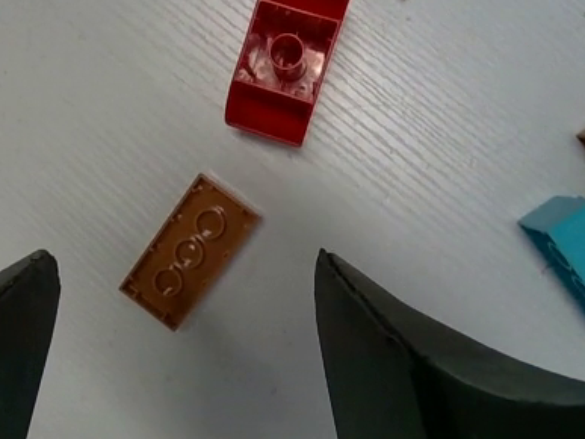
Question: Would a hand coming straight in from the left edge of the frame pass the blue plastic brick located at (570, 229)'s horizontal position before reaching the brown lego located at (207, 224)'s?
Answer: No.

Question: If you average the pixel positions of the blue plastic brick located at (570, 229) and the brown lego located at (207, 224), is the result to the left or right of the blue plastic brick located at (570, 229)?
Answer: Left.

